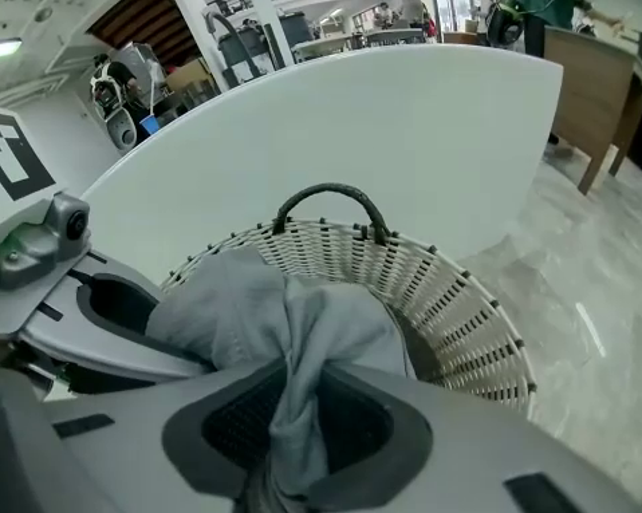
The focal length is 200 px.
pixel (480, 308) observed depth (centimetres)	17
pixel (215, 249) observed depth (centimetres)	26
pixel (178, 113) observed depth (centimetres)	198
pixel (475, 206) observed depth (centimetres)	47
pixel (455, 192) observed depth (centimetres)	44
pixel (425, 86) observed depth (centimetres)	29
